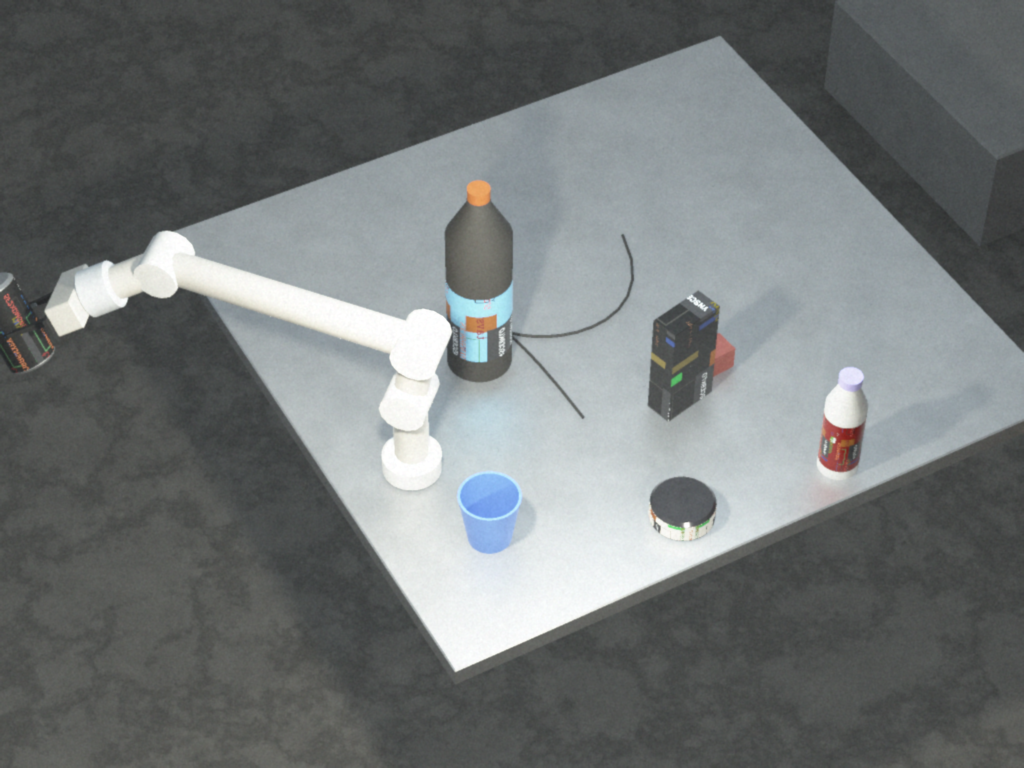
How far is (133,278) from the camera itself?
3166 millimetres

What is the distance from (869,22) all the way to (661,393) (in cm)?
155.5

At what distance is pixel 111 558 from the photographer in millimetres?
3961

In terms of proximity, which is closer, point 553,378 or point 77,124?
point 553,378

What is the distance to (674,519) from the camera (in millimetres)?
3104

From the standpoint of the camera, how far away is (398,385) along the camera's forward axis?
3065mm

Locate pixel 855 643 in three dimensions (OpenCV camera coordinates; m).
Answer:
(0.536, 0.405, 3.854)

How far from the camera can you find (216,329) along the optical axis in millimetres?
4311

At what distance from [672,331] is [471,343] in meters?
0.280

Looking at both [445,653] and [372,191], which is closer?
[445,653]

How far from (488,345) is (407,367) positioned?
26.6 cm

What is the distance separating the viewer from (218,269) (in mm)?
3127

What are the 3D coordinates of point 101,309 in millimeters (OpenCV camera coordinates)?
(-529, -96, 3183)

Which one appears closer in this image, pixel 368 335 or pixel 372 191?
pixel 368 335

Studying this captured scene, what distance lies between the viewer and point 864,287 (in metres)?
3.438

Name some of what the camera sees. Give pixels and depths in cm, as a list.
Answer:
- box [683, 355]: 318.8 cm

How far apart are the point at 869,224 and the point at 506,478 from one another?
759 mm

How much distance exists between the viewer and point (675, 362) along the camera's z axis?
318.3 cm
